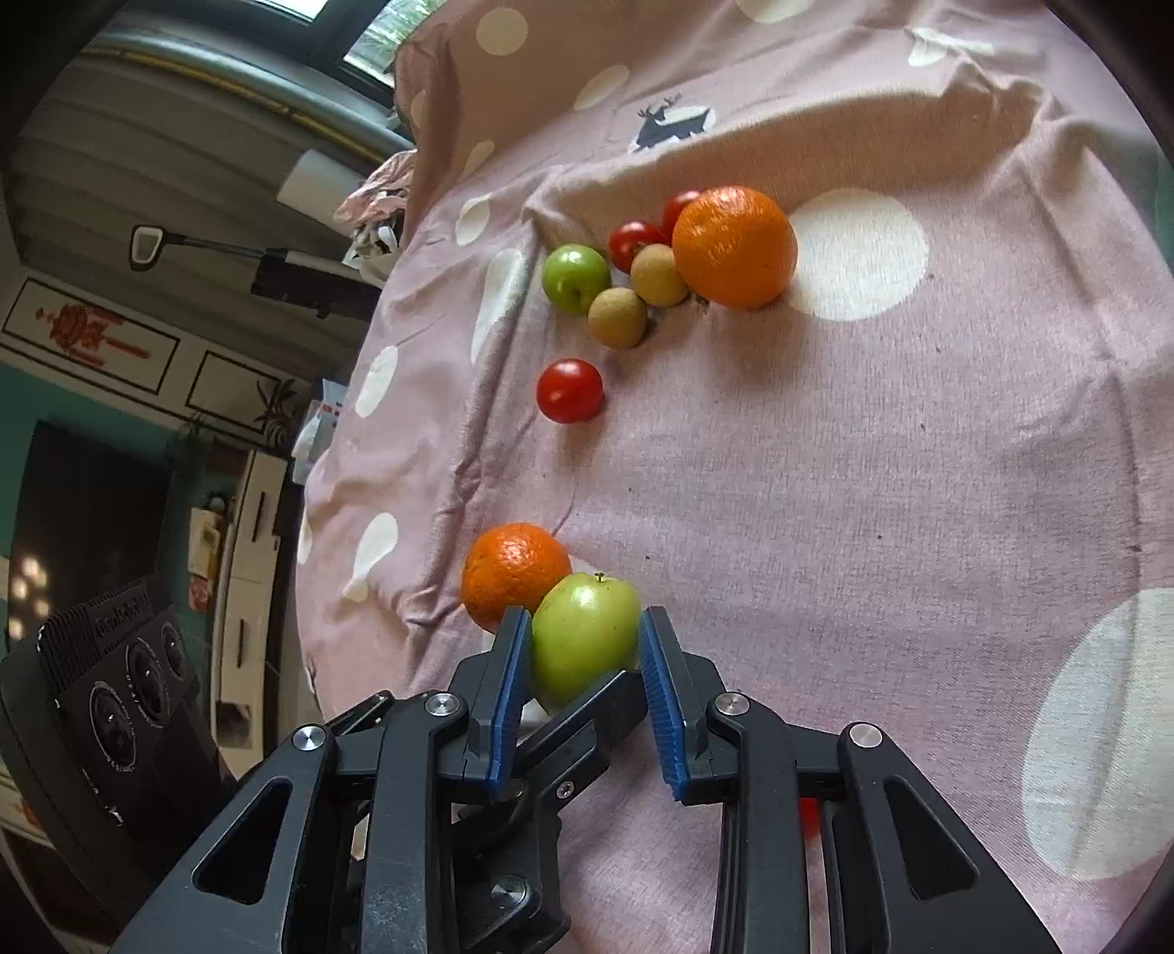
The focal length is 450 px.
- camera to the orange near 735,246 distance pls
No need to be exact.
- ~13 centimeters
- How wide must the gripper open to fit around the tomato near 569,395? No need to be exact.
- ~3 centimeters
